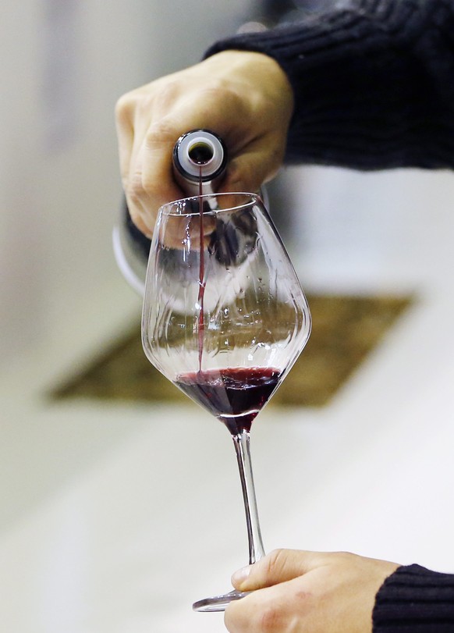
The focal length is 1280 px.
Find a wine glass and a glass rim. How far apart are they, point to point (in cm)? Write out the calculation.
Wine glass: at (223, 321), depth ~ 72.6 cm
Glass rim: at (184, 200), depth ~ 74.0 cm
Difference in the image plane ~ 7.3 cm
Depth difference = 74.0 - 72.6 = 1.4 cm
Distance = sqrt(difference in the image plane**2 + depth difference**2) = sqrt(7.3**2 + 1.4**2) = 7.4 cm
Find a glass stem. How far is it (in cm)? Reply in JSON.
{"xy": [249, 496], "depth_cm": 72.6}
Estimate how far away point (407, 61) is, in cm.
103.8
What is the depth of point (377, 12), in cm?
104.3
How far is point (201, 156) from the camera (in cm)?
78.0
